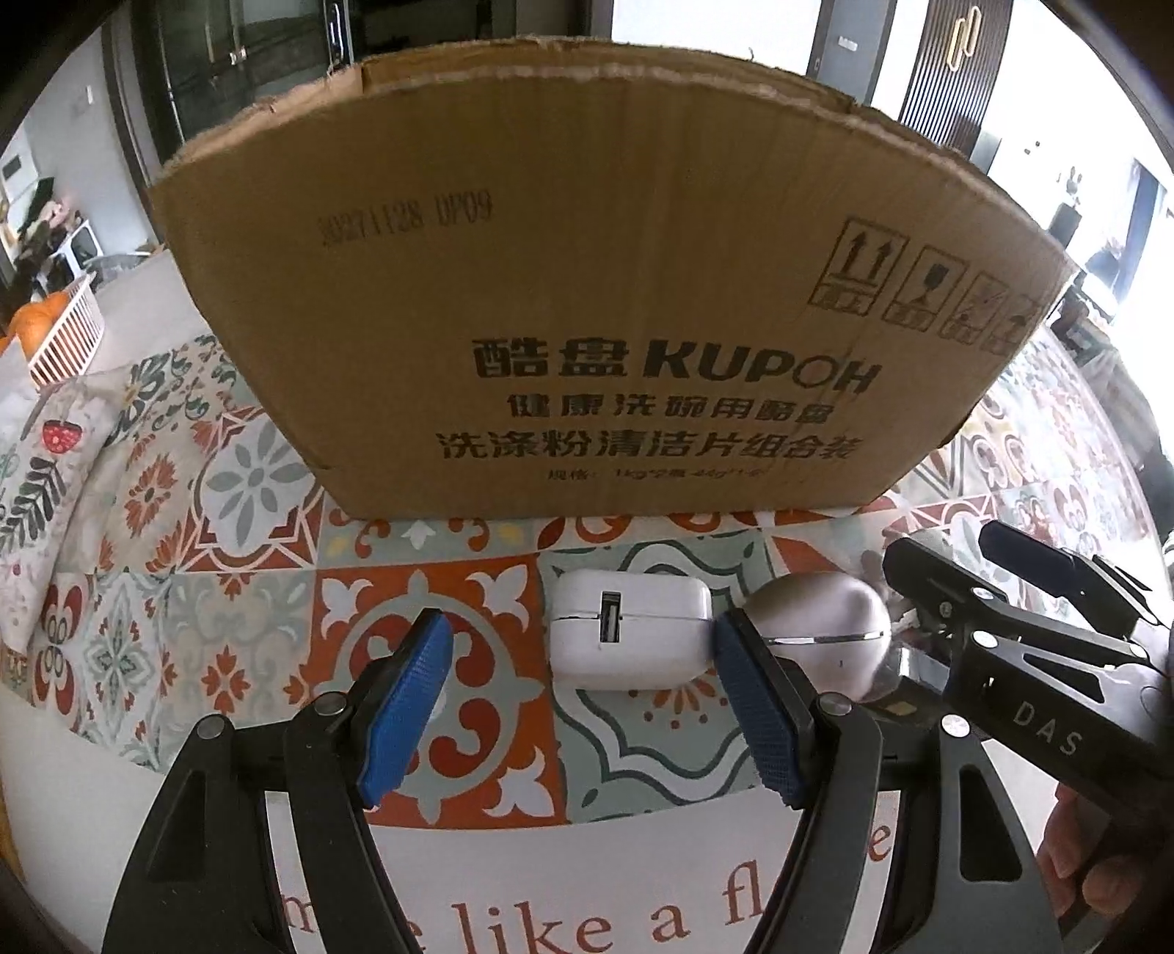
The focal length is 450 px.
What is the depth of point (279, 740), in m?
0.06
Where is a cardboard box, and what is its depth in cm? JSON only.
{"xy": [523, 276], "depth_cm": 7.6}
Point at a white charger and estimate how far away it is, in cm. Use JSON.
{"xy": [621, 630], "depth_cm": 11.4}
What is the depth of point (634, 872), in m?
0.11
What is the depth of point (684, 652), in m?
0.11
